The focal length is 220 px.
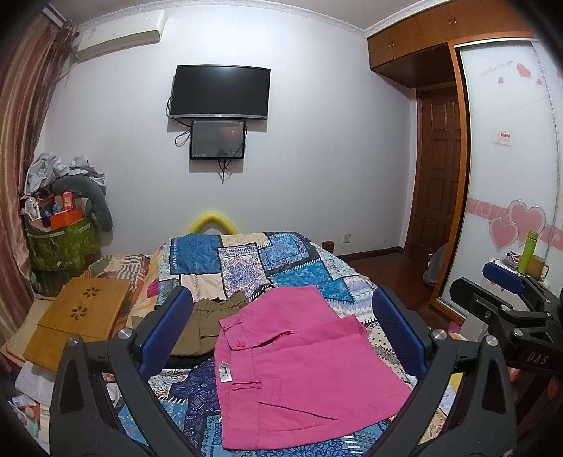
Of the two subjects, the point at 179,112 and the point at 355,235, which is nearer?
the point at 179,112

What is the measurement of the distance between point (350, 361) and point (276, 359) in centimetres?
14.2

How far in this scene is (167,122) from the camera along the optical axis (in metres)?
1.313

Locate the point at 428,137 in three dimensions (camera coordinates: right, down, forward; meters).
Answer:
(1.592, -0.977, 1.826)

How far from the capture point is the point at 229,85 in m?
1.313

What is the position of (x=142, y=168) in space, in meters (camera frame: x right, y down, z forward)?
(-1.056, -0.434, 1.341)

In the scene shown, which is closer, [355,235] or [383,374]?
[383,374]

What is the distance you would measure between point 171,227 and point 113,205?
53.6 cm

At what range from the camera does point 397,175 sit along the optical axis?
2127mm

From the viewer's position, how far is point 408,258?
225.6cm

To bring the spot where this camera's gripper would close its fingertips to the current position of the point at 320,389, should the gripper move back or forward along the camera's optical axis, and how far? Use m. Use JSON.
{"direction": "forward", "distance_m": 0.136}

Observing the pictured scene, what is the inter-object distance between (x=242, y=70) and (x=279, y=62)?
0.355 m

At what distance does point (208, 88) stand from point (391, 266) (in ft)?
7.835

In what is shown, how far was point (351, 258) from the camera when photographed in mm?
2192

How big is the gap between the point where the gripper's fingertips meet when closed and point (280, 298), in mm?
447

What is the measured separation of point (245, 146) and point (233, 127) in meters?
0.186

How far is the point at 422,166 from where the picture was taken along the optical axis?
197.6 cm

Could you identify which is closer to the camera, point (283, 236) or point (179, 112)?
point (283, 236)

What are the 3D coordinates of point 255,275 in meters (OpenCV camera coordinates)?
(-0.106, 0.191, 0.829)

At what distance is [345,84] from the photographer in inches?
65.09

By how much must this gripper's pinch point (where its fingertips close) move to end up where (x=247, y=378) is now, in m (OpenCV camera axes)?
(-0.057, 0.214, 0.159)

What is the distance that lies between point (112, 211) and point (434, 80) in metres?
3.268

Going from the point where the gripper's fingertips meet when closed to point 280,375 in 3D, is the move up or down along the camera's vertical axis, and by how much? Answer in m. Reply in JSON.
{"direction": "down", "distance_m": 0.215}

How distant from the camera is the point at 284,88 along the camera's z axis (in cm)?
151.2

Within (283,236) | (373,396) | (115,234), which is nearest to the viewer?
(373,396)

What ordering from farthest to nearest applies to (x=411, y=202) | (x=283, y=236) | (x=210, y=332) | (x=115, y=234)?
(x=411, y=202) → (x=115, y=234) → (x=283, y=236) → (x=210, y=332)

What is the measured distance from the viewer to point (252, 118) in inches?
57.47
